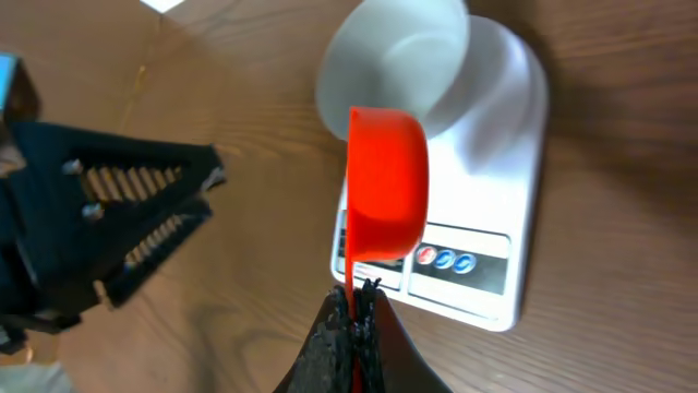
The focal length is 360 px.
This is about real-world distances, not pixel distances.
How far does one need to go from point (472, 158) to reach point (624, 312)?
121mm

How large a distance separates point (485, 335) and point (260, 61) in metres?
0.445

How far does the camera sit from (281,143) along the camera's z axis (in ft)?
1.398

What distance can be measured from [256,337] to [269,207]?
14.2cm

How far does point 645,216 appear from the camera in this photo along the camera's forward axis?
199mm

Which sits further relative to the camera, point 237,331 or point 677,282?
point 237,331

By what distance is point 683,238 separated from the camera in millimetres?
187

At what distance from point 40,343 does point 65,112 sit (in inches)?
18.92

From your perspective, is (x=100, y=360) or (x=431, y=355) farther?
(x=100, y=360)

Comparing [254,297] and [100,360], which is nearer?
[254,297]

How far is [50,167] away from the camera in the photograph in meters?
0.135

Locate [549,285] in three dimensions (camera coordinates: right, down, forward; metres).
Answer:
(0.128, 0.057, 0.220)

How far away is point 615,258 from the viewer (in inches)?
7.99

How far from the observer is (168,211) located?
155 mm

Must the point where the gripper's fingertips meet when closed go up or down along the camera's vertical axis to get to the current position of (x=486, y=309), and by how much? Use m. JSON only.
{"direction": "down", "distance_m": 0.039}

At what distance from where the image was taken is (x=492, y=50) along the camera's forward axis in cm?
24.0

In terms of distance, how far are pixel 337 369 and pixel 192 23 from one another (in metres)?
0.799

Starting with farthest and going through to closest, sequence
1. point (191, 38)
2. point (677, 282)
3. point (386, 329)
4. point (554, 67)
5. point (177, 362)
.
point (191, 38) → point (177, 362) → point (554, 67) → point (677, 282) → point (386, 329)

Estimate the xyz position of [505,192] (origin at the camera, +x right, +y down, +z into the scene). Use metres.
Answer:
(0.103, -0.001, 0.228)

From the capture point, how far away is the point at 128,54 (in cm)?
80.3

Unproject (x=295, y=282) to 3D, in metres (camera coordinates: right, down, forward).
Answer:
(-0.051, 0.089, 0.358)

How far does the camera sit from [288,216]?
38.8 centimetres

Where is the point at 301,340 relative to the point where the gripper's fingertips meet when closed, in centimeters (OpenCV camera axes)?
(-4.2, 10.3, 24.1)

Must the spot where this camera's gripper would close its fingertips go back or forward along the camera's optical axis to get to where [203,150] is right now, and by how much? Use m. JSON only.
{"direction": "forward", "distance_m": 0.084}

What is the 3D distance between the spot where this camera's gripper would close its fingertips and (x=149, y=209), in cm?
10.4

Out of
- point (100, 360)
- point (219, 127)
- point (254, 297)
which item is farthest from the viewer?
point (100, 360)

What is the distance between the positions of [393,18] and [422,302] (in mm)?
212
